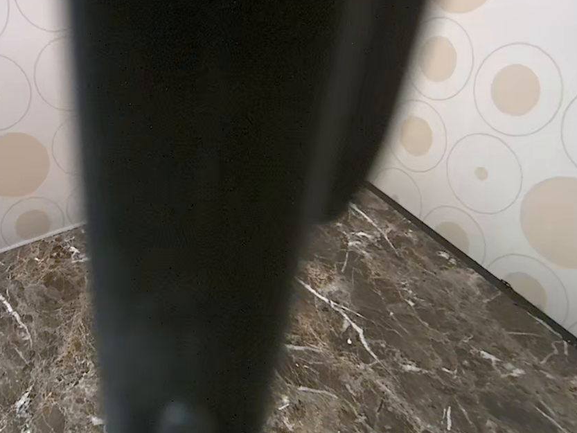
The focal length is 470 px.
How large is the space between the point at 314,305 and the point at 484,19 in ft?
1.282

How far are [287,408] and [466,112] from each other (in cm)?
44.1

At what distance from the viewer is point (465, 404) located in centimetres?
55.0

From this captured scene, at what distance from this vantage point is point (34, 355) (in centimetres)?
50.9

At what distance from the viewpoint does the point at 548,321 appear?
656 millimetres

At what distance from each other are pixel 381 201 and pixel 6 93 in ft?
1.949

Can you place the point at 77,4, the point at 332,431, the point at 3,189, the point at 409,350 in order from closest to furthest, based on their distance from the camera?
the point at 77,4
the point at 332,431
the point at 409,350
the point at 3,189

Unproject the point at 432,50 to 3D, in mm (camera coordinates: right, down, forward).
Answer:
(188, -216, 715)

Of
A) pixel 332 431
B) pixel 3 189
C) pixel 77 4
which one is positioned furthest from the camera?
pixel 3 189

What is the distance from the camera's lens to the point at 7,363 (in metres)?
0.496

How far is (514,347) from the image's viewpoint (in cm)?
61.5

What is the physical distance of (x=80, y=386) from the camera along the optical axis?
1.607 ft

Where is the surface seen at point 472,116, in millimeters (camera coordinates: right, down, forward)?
(232, -124, 699)

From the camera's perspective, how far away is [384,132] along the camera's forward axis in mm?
47

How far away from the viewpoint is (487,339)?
61.9cm

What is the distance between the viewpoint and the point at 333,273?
672mm

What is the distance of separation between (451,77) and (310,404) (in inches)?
17.81

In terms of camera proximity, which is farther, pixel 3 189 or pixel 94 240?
pixel 3 189

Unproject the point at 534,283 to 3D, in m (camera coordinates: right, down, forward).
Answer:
(0.302, 0.081, 0.697)

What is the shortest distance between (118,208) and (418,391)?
1.858 feet

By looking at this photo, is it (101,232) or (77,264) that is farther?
(77,264)

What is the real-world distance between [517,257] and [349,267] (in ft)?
0.697

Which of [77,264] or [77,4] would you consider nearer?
[77,4]
